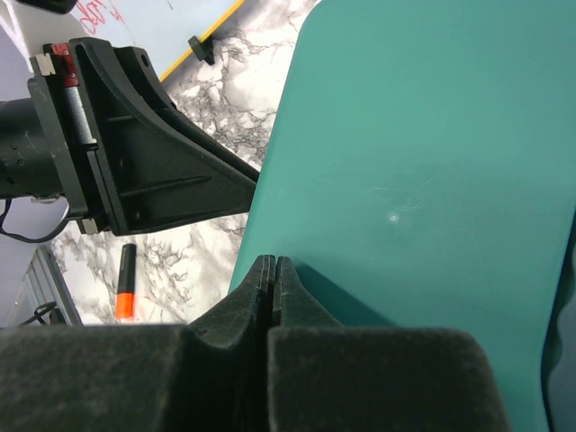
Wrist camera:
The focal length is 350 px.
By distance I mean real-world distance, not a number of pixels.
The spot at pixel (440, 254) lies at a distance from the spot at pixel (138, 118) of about 15.5 cm.
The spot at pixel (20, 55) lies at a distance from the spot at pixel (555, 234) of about 77.4 cm.
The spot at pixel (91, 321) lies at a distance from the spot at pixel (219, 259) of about 30.7 cm.
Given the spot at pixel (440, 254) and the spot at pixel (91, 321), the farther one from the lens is the spot at pixel (91, 321).
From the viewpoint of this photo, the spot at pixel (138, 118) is 17.8 cm away.
